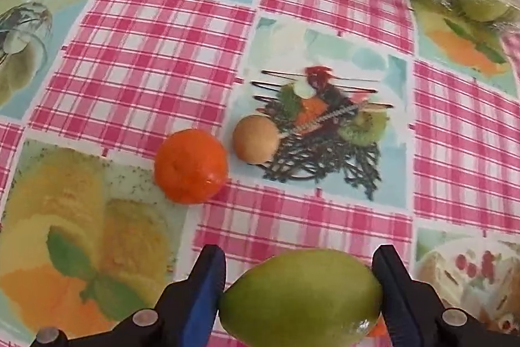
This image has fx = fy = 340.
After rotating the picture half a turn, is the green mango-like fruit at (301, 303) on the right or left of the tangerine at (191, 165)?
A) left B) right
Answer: A
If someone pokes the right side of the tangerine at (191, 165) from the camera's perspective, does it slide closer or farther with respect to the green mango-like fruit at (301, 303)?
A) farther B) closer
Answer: A
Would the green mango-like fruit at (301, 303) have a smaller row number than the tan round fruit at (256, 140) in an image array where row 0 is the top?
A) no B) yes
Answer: A
